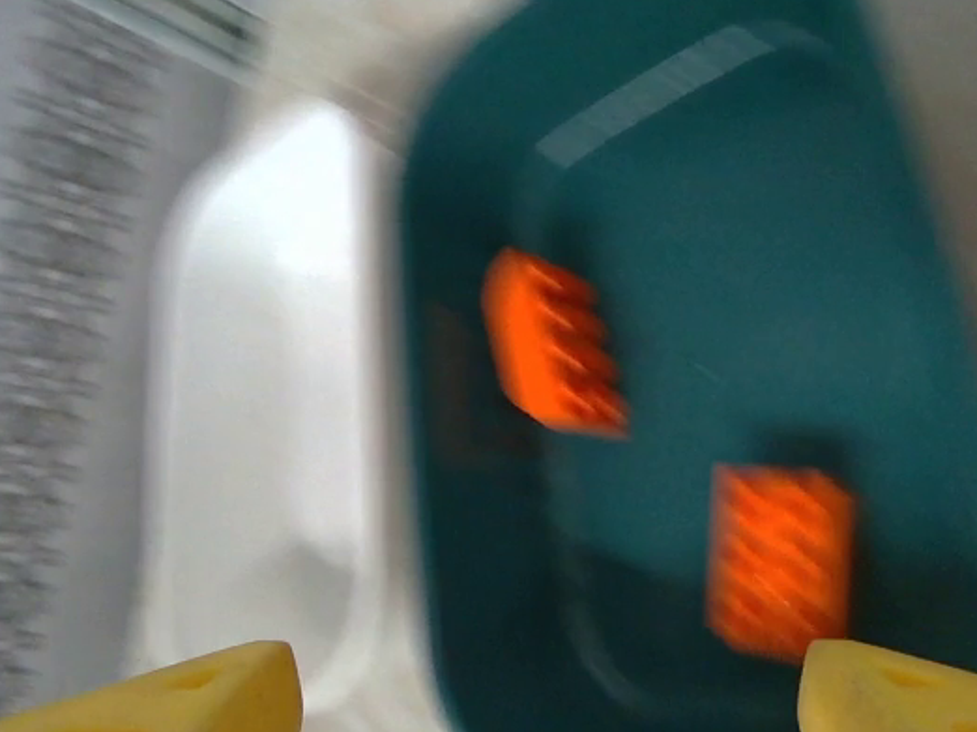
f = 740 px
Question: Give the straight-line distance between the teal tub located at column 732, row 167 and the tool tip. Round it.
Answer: 8 in

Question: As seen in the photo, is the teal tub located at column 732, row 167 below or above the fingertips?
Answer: above

